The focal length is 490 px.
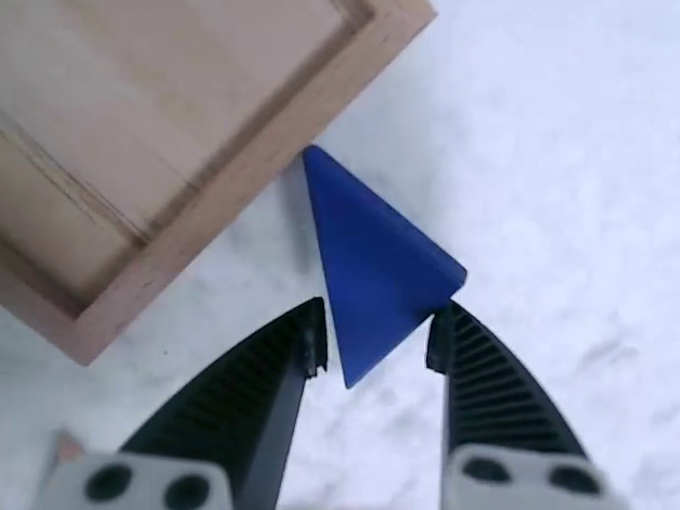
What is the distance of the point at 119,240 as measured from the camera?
126mm

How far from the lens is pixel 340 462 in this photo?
147mm

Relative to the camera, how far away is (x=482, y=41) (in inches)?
4.37

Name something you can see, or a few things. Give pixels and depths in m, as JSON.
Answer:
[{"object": "blue triangle", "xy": [369, 250], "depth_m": 0.113}]

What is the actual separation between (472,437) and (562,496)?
1.8 centimetres

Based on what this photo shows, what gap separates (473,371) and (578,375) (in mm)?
55

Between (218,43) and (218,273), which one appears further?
(218,273)

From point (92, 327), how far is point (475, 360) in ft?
0.31

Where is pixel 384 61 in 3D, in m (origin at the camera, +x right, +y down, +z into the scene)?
(0.010, -0.043, 0.110)

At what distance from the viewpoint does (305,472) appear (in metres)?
0.15

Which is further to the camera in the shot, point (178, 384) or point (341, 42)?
point (178, 384)

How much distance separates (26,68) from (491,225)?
0.11 meters

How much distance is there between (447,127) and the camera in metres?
0.12

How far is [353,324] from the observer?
0.389ft

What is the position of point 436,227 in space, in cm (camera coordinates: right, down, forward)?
(2.5, -0.7, 12.5)

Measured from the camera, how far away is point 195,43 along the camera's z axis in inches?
4.23

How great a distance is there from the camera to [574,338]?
0.442 ft
